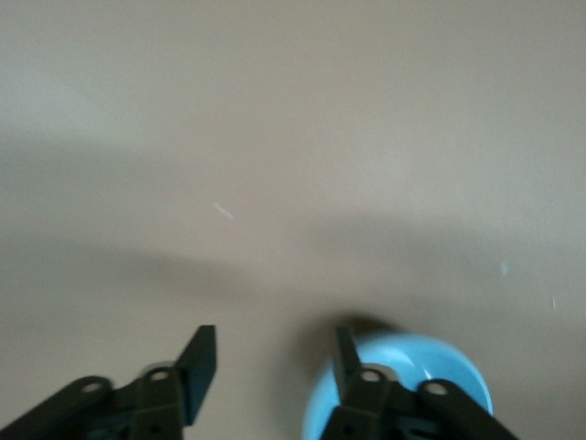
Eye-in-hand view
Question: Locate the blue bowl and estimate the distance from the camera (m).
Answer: (429, 362), 0.26 m

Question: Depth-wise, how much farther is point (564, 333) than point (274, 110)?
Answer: Depth-wise, point (564, 333) exceeds point (274, 110) by 0.05 m.

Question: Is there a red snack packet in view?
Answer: no

